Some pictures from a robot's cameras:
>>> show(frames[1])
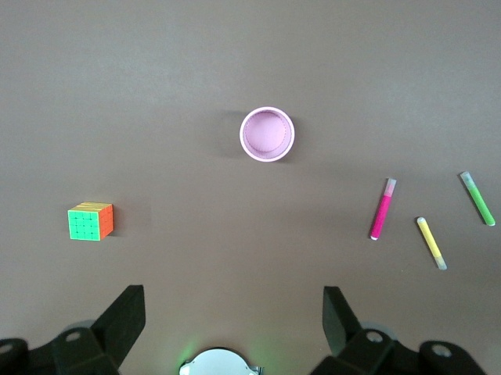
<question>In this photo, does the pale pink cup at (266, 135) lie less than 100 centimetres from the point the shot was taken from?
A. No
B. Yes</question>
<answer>B</answer>
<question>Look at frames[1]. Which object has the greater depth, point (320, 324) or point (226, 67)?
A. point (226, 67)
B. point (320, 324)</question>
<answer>B</answer>
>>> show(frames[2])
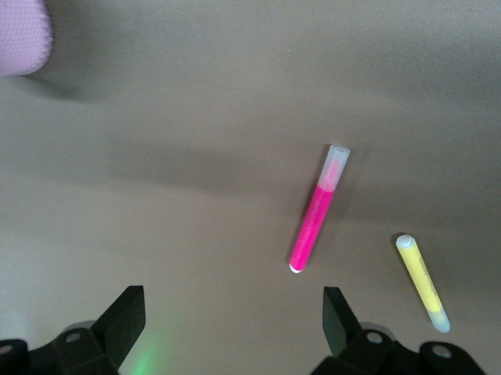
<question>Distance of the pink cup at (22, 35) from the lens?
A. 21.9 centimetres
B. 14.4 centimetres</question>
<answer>A</answer>
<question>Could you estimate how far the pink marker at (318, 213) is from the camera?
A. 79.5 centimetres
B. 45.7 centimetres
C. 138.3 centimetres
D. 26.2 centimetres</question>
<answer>D</answer>
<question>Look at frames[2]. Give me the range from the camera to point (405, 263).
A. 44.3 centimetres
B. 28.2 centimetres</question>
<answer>B</answer>
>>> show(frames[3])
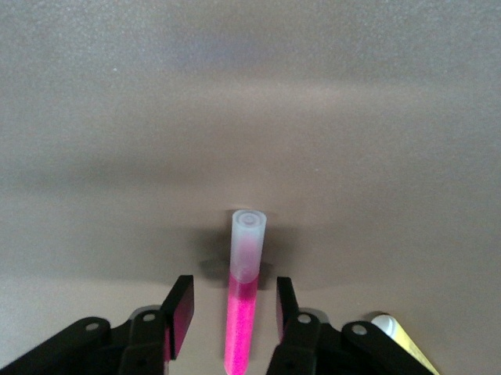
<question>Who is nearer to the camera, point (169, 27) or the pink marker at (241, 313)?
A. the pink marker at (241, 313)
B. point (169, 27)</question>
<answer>B</answer>
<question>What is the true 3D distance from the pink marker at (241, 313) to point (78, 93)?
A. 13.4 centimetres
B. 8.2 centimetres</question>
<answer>A</answer>
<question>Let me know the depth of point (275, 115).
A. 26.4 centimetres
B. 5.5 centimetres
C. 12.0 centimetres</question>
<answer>C</answer>
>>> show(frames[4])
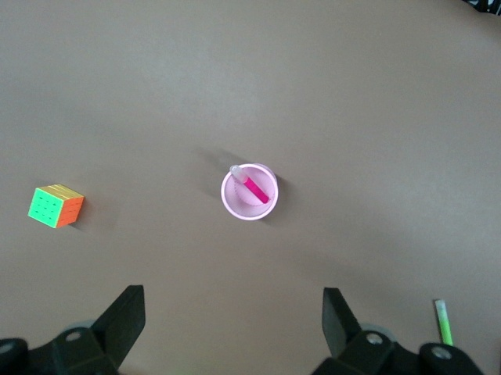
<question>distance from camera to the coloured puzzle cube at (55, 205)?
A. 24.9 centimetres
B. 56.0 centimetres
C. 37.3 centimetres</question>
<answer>B</answer>
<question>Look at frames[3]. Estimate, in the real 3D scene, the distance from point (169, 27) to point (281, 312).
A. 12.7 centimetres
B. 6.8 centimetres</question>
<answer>A</answer>
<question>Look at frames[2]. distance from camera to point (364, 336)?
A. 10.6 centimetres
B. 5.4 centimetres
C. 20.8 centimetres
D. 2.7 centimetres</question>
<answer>A</answer>
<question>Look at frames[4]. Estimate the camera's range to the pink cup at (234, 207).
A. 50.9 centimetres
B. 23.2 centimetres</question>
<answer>A</answer>
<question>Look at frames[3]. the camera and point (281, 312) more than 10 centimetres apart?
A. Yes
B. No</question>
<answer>A</answer>
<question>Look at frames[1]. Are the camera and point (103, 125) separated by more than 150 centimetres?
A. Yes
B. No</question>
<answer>B</answer>
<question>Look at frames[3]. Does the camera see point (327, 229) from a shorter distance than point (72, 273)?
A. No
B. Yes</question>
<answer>B</answer>
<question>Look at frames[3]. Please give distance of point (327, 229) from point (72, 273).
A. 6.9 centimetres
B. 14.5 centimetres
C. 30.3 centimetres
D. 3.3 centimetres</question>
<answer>B</answer>
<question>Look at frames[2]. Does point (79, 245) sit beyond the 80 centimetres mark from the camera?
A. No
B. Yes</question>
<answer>A</answer>
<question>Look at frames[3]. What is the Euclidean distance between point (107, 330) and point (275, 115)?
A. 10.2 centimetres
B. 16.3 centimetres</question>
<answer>A</answer>
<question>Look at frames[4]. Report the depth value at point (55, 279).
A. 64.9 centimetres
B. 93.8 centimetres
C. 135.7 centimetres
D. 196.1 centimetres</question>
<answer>A</answer>
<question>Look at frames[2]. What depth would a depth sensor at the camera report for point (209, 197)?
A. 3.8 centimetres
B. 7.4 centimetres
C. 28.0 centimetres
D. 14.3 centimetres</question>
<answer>C</answer>
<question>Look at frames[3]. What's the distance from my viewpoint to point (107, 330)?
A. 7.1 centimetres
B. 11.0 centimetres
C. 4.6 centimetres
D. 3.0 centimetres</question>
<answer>B</answer>
